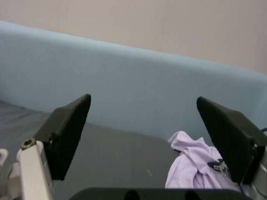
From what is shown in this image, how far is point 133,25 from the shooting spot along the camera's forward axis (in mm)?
712

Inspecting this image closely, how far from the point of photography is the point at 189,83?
28.05 inches

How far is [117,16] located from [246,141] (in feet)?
2.424

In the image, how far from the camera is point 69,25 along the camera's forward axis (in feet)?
2.483

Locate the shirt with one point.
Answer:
(195, 164)

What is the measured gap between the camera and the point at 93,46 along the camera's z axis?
27.67 inches

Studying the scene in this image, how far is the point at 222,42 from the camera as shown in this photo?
677 millimetres

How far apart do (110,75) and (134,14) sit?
266mm

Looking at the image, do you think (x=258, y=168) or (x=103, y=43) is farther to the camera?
(x=103, y=43)

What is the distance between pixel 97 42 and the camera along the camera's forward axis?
2.343 feet

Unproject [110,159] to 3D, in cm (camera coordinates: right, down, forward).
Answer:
(-8.8, 18.0, 55.2)

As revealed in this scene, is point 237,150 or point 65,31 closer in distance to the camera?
point 237,150

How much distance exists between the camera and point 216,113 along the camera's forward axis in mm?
100

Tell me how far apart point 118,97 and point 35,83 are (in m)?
0.502

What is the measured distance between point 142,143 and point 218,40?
547 millimetres

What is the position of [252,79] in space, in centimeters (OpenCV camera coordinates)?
(61.3, -8.3, 68.4)

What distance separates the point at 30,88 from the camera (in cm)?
81.6
